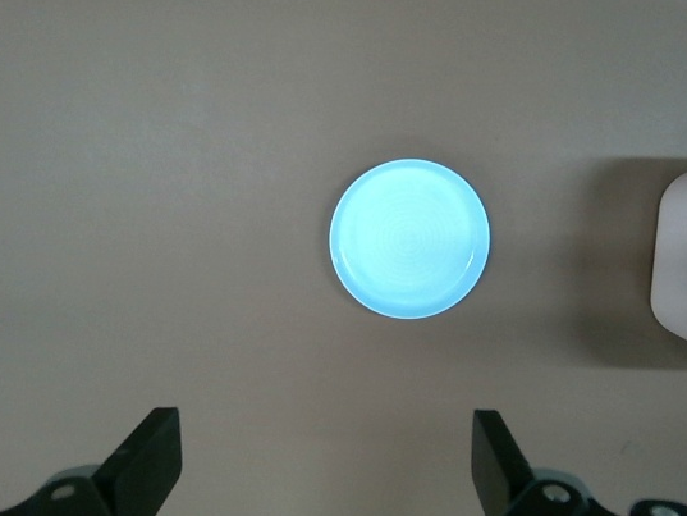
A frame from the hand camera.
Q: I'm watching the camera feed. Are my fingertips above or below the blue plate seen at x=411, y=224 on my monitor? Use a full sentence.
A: The fingertips appear below the blue plate seen at x=411, y=224 in the photo.
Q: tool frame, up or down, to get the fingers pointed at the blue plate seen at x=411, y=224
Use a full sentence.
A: For pointing at the blue plate seen at x=411, y=224, the required vertical shift in the gripper's own frame is up.
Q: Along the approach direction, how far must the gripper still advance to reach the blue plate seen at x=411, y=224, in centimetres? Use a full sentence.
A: Counting only the direction the gripper points, the blue plate seen at x=411, y=224 is ahead of the jaw tips by 43.1 cm.
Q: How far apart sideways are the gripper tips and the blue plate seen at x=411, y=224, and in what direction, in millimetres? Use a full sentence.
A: In the left-right direction, the blue plate seen at x=411, y=224 is displaced from the claw by 74 mm right.
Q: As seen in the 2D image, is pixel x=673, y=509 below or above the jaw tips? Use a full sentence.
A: Pixel x=673, y=509 appears below the jaw tips in the 2D image.
